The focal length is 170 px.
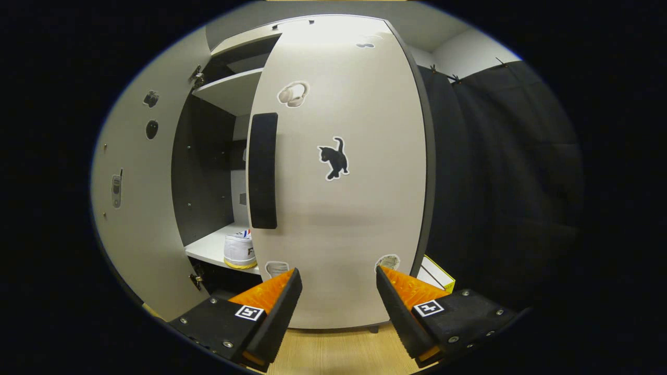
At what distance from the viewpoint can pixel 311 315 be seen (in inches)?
9.11

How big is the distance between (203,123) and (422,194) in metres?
0.553

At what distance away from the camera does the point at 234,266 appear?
0.234 metres

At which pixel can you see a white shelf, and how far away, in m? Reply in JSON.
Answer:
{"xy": [214, 249], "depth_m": 0.300}

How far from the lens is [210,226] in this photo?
39.5 centimetres

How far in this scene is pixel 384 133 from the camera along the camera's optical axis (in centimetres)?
20.1

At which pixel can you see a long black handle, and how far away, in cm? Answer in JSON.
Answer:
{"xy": [262, 171], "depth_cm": 15.8}

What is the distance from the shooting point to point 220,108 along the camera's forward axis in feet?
1.248

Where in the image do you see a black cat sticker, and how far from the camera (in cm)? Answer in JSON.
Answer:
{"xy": [333, 158], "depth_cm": 19.9}

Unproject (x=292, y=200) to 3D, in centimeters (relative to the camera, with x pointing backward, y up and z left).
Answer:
(-20.1, -1.2, 5.2)

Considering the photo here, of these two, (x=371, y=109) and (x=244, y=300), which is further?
(x=371, y=109)

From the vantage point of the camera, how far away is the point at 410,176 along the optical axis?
211mm

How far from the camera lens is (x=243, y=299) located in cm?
7.8

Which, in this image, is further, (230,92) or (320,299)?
(230,92)

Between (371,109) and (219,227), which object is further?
(219,227)

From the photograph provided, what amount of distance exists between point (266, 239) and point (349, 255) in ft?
0.387

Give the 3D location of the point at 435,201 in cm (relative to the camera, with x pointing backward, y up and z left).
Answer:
(-70.6, -5.4, -49.6)

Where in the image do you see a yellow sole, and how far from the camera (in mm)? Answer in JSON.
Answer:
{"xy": [241, 267], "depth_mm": 237}

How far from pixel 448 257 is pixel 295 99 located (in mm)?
1033

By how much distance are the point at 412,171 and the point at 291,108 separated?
189 millimetres

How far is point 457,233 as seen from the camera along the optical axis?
0.698m
